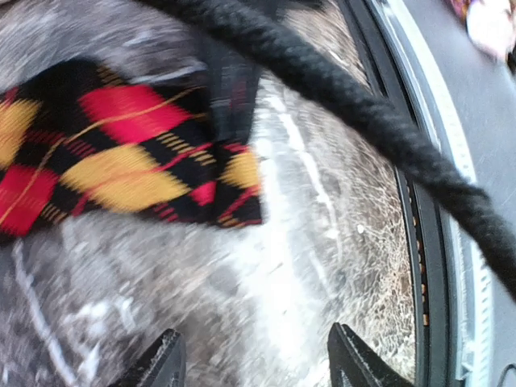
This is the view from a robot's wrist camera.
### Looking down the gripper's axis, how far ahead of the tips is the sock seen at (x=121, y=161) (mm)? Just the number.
50

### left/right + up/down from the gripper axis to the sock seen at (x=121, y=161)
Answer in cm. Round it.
6 to the left; 5 up

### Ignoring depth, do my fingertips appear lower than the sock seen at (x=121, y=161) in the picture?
yes

